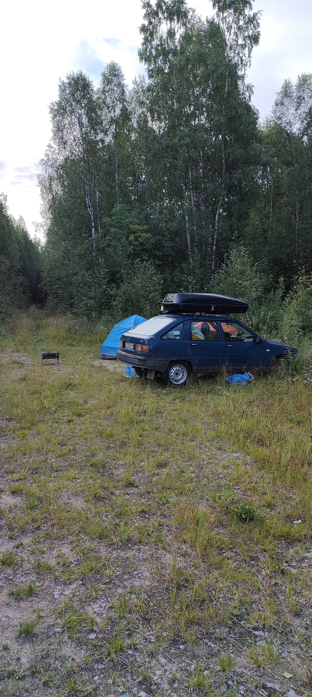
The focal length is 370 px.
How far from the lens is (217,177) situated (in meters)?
20.9

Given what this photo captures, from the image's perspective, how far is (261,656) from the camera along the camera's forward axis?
2.13 metres

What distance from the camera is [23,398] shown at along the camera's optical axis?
6.79m

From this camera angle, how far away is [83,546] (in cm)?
305

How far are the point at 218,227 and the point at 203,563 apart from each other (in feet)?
63.7

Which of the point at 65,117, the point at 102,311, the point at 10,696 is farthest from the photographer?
the point at 65,117

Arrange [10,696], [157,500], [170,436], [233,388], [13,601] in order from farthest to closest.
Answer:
[233,388] > [170,436] > [157,500] > [13,601] > [10,696]

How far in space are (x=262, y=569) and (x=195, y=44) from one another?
25005 mm

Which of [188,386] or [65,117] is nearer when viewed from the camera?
[188,386]

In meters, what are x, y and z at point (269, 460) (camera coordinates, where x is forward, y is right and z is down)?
(4.63, 1.43, 1.41)

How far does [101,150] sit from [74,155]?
1.75 m

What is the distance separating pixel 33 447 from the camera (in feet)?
16.1

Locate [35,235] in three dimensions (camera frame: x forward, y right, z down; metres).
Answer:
(43.09, -14.04, -13.19)

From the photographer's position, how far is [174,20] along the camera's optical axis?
20.2 metres

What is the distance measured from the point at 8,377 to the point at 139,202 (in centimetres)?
1794

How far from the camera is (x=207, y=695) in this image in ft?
6.28

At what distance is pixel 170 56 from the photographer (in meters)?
20.1

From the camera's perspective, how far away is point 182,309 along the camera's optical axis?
319 inches

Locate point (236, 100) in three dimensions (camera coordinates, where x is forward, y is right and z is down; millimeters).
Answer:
(19453, 4222, -13087)

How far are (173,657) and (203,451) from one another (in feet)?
9.49

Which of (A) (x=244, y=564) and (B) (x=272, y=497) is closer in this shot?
(A) (x=244, y=564)

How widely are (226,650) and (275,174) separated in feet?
90.4

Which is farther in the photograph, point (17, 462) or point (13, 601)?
point (17, 462)
